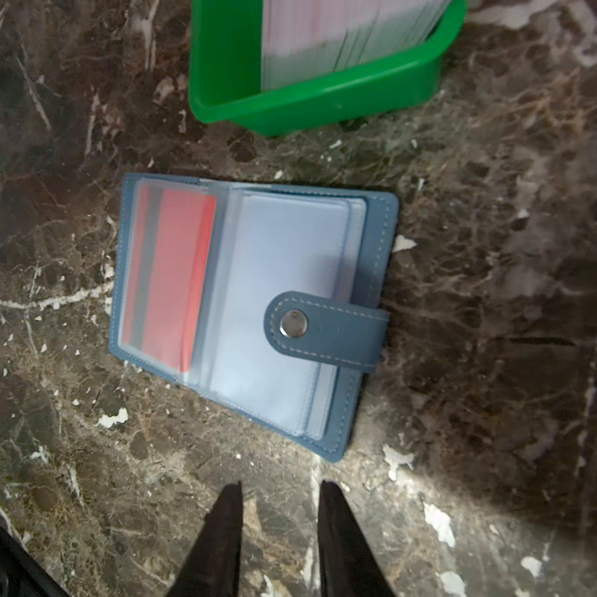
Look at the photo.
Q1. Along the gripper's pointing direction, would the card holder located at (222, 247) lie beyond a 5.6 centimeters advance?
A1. yes

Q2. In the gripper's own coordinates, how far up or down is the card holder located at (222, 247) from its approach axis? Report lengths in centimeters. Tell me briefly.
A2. It's 3.9 centimeters up.

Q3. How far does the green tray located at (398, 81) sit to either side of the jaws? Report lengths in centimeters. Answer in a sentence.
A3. Laterally, the green tray located at (398, 81) lies away from the gripper tips by 3.7 centimeters to the right.

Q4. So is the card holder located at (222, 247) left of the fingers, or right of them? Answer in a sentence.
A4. To center on the card holder located at (222, 247), the arm must translate left.

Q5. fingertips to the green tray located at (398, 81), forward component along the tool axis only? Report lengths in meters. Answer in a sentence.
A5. Only counting the approach direction, the green tray located at (398, 81) is forward of the fingertip plane by 0.059 meters.

